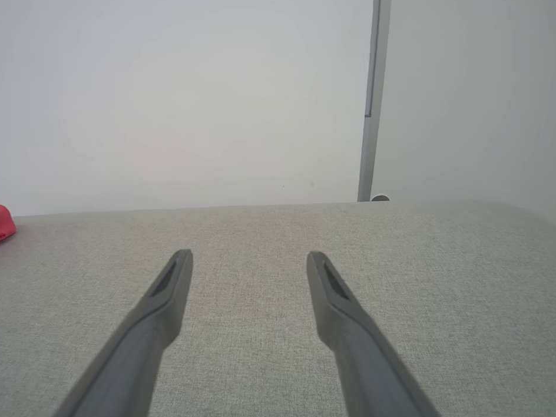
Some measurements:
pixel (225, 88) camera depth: 22 in
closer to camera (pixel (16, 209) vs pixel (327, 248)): pixel (327, 248)
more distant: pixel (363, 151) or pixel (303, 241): pixel (363, 151)
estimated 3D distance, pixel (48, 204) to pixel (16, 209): 4 in
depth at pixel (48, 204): 27 in
